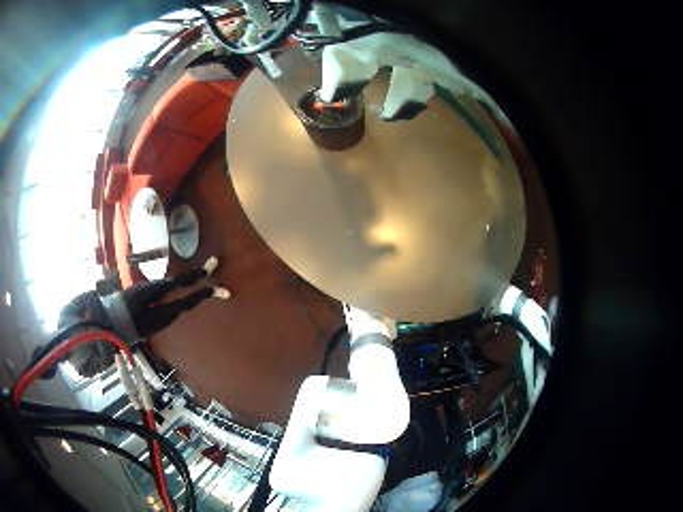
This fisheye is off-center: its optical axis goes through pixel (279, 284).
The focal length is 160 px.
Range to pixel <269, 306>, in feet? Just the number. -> 4.5
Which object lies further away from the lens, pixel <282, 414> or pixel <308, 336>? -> pixel <282, 414>
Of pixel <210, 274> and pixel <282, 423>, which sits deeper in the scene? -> pixel <282, 423>
